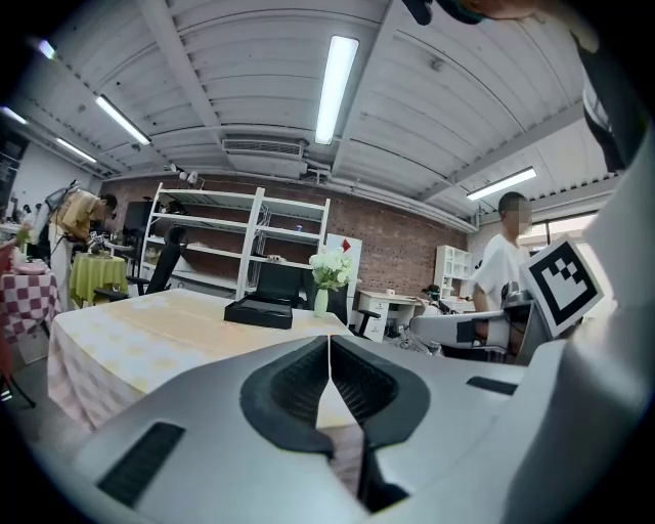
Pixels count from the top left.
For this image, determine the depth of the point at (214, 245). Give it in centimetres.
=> 239
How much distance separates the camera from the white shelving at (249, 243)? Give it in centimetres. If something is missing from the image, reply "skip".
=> 189
